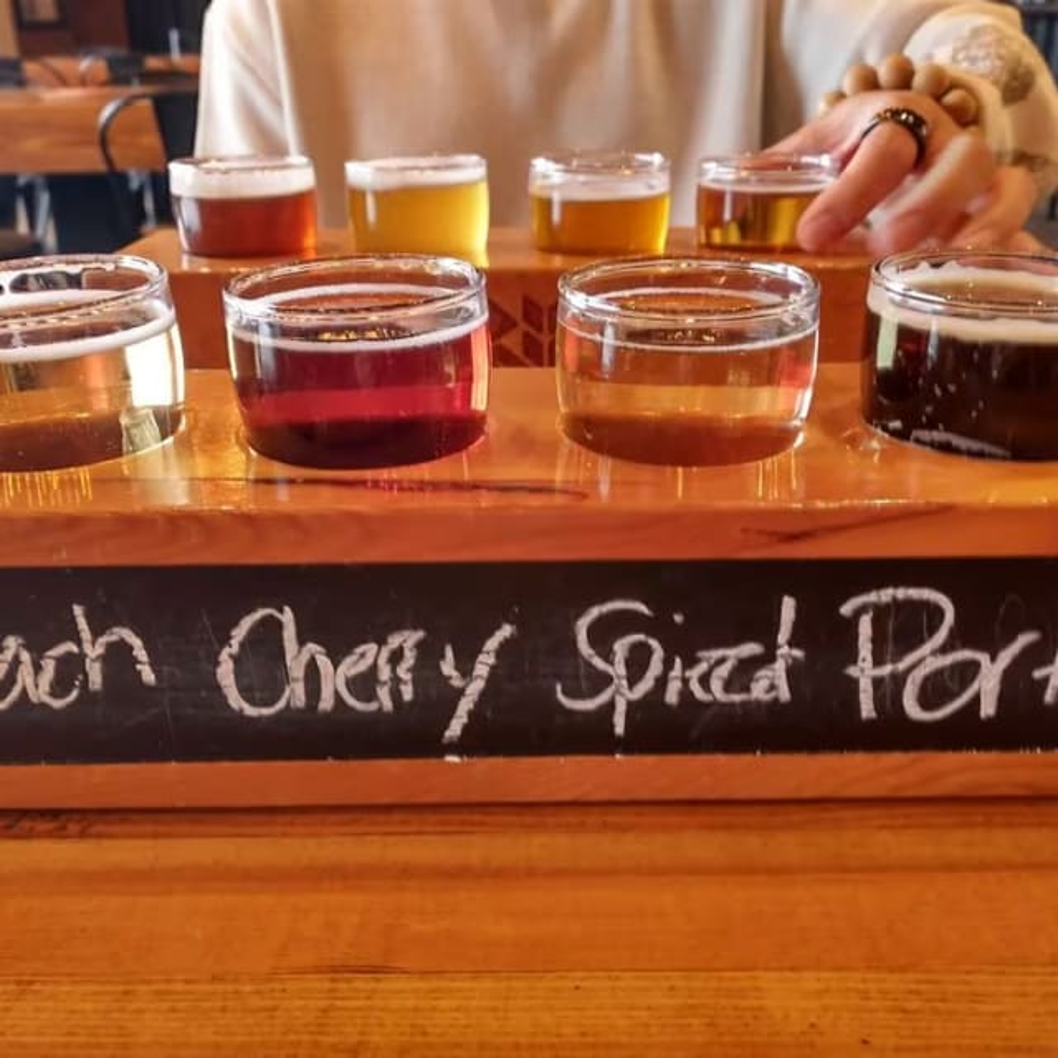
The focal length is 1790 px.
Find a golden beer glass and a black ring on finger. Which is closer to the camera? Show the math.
Golden beer glass: at (685, 357), depth ≈ 48.6 cm
Black ring on finger: at (903, 123), depth ≈ 67.2 cm
Compare the depths: 48.6 < 67.2
Closer: golden beer glass
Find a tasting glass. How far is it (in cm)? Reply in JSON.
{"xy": [359, 357], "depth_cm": 48.2}
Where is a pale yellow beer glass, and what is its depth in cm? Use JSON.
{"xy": [420, 205], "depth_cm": 68.7}
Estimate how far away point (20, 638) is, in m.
0.487
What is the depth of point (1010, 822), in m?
0.491
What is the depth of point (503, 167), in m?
0.960
